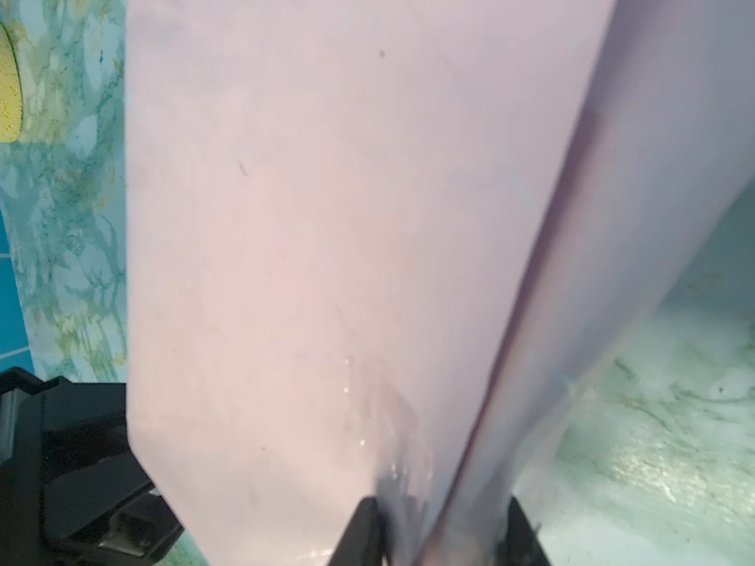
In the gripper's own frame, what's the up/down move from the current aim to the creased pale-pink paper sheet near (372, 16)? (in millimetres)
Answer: 87 millimeters up
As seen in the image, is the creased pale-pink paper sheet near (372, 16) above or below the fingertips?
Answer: above
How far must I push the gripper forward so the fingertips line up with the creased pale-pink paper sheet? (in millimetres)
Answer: 21 millimeters
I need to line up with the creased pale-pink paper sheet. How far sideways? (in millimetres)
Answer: 9 millimeters left
